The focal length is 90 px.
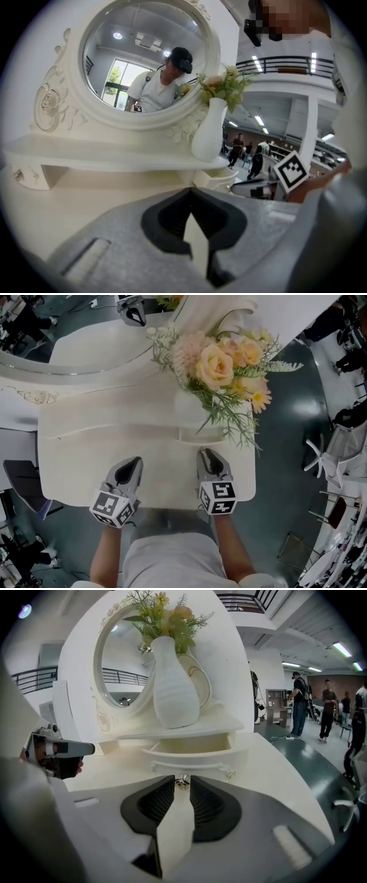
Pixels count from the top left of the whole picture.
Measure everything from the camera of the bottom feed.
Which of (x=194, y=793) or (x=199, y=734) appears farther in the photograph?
(x=199, y=734)

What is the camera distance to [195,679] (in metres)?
0.249

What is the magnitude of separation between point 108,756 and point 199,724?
0.503m

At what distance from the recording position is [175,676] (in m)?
0.161

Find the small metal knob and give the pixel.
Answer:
(182, 783)

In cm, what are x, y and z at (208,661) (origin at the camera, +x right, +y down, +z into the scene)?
(8.4, -22.6, 21.9)

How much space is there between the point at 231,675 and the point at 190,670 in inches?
5.01

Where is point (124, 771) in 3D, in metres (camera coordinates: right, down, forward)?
(-0.201, 0.131, 0.255)

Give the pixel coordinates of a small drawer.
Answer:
[194, 753]

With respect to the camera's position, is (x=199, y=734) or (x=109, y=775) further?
(x=109, y=775)

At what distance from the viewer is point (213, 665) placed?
0.723 feet

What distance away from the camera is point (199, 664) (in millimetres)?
227

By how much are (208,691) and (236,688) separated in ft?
0.291

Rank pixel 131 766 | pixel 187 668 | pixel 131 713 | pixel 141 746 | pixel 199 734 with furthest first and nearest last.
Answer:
pixel 141 746 → pixel 131 713 → pixel 131 766 → pixel 187 668 → pixel 199 734

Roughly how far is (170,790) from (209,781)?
0.047 meters

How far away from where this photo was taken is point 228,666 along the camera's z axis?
8.27 inches

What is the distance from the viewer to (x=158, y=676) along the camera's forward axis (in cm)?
16.8

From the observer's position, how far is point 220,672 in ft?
0.736

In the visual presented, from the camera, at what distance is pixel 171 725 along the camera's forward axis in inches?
8.03
